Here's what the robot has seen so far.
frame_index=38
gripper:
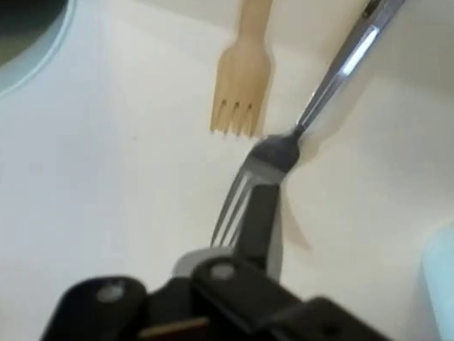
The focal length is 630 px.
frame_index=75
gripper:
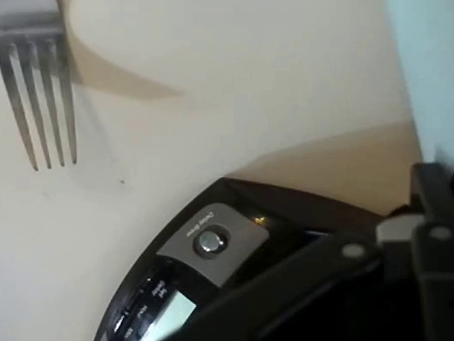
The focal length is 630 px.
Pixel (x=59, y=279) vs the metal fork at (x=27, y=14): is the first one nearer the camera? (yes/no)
No.
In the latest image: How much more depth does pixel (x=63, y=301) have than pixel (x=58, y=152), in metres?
0.047 meters.
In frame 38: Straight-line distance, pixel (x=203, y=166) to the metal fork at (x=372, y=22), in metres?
0.122 meters.
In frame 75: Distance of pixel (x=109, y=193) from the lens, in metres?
0.306 meters.
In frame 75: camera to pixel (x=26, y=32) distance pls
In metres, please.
0.253 meters.
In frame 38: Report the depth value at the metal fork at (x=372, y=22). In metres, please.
0.315 meters.
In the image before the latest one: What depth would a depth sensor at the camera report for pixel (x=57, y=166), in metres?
0.354 meters.
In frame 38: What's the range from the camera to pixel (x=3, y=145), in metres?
0.348 meters.
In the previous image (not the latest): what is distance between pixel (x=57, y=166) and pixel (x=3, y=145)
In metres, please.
0.028 meters.
